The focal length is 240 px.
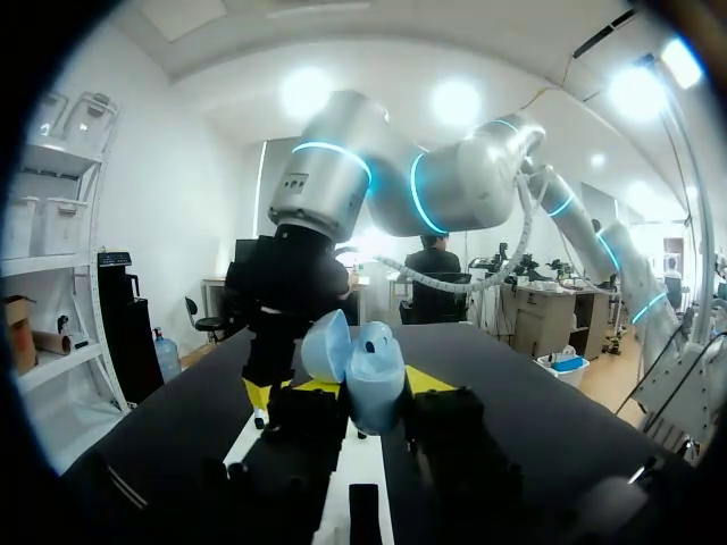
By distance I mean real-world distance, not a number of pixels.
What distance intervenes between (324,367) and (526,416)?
29.9 centimetres

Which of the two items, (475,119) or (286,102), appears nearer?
(286,102)

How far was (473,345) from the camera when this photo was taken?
51.0cm

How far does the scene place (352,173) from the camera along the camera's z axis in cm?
22.3

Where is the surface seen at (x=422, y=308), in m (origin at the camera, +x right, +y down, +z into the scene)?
(0.356, 0.228, 1.755)

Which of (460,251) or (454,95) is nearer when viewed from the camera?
(454,95)

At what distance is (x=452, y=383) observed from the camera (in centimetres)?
34.8

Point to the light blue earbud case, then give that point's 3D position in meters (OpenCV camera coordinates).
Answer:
(376, 363), at (0.001, 0.035, 0.093)

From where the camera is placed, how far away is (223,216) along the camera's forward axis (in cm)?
230.0

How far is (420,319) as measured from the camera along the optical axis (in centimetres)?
175.8

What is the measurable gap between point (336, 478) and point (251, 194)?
3.138m

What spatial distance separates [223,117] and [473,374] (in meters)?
2.948

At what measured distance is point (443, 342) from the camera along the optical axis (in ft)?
1.804

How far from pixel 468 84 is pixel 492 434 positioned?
242.5 centimetres

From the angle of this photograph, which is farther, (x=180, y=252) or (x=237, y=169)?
(x=237, y=169)

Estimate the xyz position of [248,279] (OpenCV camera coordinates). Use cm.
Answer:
(-11.5, 0.2, 19.7)

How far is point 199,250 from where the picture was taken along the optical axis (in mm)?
1946

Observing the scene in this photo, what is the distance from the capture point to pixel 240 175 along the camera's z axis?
2.517m
